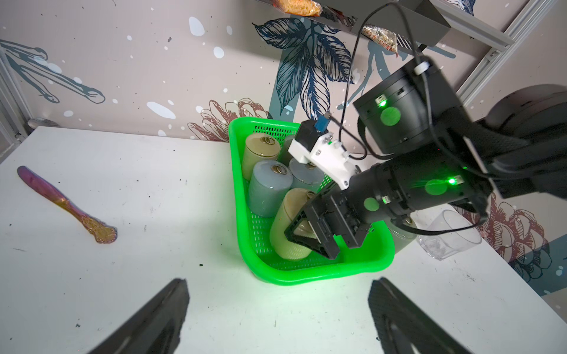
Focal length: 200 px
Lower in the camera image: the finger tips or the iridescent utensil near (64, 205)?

the finger tips

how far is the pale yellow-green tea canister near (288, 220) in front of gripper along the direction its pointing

16.2 cm

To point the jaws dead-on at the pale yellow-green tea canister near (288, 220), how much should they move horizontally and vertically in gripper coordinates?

right: 1.2 cm, down: 9.7 cm

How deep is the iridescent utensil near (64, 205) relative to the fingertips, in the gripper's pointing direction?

20.6 cm

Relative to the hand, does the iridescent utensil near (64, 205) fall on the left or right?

left

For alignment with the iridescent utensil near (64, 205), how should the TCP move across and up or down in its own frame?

left: 35.3 cm, down: 10.3 cm

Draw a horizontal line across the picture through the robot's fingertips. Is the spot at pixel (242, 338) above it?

no

